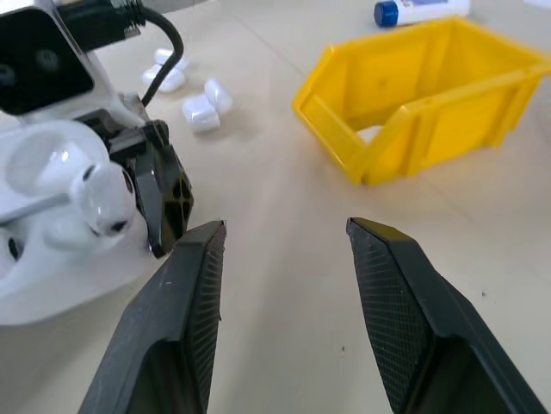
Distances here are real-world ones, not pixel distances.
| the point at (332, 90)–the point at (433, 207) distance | 0.134 m. |
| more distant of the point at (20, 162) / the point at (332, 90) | The point at (332, 90). |
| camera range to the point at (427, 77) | 0.332 m. |
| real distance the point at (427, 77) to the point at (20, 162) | 0.352 m. |
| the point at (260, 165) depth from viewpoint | 0.310 m. |
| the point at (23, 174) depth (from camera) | 0.082 m. |
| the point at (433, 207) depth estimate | 0.255 m. |
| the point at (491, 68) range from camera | 0.310 m. |
